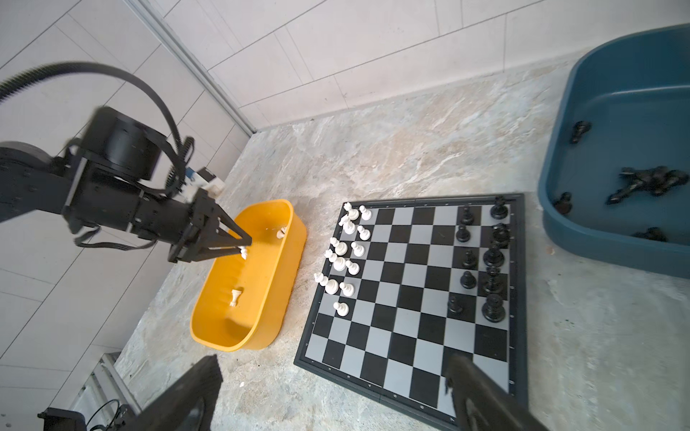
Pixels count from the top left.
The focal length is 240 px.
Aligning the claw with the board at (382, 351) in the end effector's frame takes 6.1 centimeters to the right and 15.5 centimeters down.
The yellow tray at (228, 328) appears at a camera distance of 44.7 centimeters.
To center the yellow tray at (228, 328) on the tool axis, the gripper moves 18.7 centimeters to the left and 26.1 centimeters down.
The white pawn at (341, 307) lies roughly 22.8 centimeters from the fingertips.
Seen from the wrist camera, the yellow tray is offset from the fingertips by 18.7 centimeters to the left.
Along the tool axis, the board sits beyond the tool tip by 13.2 centimeters.
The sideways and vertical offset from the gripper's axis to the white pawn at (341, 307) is 1.5 centimeters to the right and 13.8 centimeters down.
